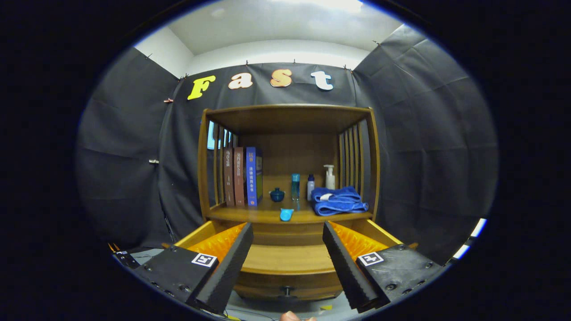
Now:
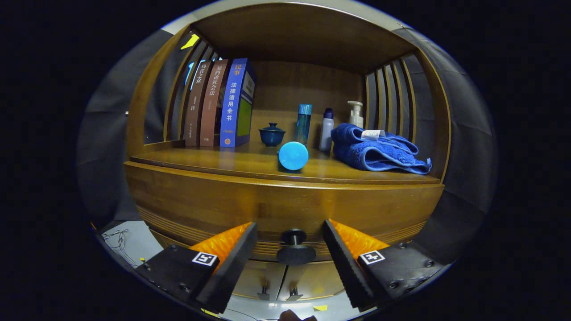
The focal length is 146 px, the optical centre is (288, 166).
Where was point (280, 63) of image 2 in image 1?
[276, 136]
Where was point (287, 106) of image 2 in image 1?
[285, 171]
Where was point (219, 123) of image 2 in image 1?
[246, 192]
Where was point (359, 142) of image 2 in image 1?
[318, 203]
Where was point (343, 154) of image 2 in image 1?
[314, 207]
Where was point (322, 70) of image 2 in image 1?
[306, 137]
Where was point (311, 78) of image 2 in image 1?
[299, 146]
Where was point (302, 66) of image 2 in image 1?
[292, 137]
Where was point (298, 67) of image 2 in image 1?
[289, 138]
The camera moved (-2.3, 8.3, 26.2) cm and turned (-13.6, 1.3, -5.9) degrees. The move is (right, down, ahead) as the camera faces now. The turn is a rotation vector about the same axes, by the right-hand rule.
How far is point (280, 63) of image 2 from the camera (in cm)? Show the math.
Match in image 1: (276, 136)
Lens distortion: too large to triangulate
Depth by eye ≈ 41.0 cm
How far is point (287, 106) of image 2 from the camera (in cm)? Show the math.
Match in image 1: (285, 171)
Lens distortion: too large to triangulate
Depth by eye ≈ 45.3 cm
